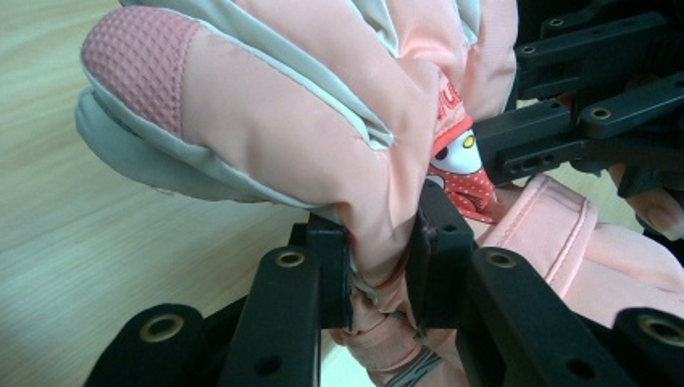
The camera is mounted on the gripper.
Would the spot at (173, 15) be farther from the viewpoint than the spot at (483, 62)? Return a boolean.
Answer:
False
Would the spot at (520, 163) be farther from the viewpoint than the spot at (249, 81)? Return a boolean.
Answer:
True
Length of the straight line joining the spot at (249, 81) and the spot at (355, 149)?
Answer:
2.4 cm.
